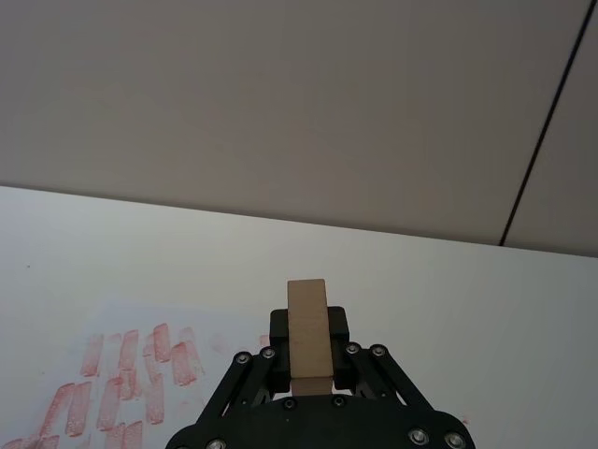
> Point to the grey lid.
I can't find the grey lid in this picture.
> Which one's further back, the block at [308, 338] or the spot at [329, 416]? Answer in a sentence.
I think the block at [308, 338].
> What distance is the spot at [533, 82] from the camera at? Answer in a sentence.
The spot at [533, 82] sits about 30.0cm away.
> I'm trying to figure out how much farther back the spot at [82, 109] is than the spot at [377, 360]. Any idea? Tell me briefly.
Roughly 27.1cm.
